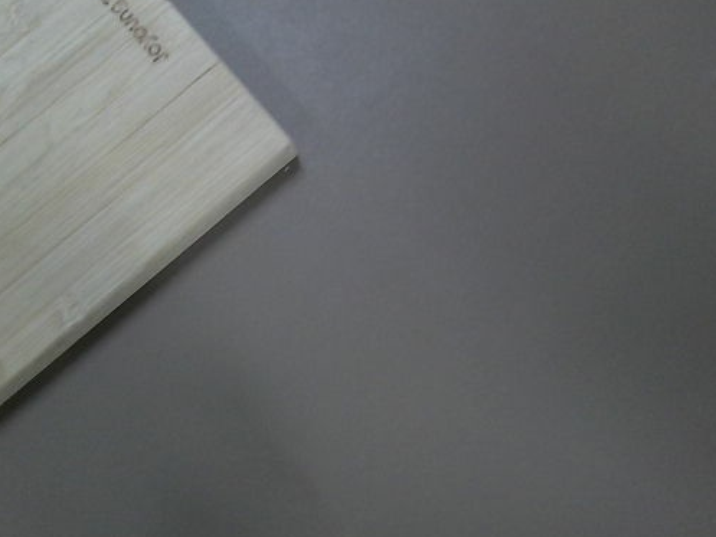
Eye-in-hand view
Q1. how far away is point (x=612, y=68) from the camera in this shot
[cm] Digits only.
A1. 36.0

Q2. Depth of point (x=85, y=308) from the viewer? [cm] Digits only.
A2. 34.2

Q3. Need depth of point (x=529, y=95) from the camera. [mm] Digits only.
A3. 361

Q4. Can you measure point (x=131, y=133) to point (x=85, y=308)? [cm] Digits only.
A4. 9.7

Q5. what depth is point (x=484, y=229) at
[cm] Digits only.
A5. 35.1

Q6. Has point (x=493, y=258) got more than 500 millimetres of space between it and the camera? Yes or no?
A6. no

